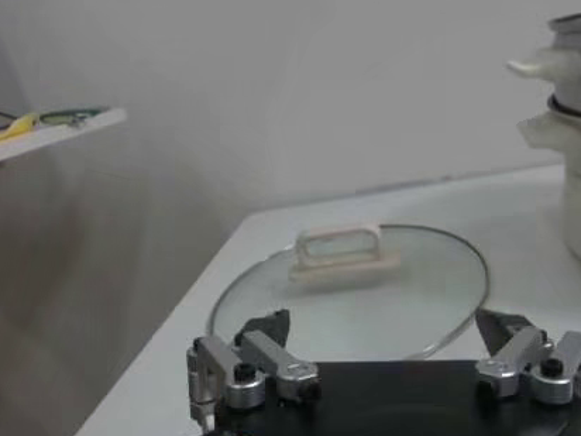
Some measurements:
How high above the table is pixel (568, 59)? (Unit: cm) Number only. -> 19.4
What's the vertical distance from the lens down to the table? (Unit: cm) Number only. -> 24.4
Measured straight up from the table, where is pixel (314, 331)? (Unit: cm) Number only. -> 0.0
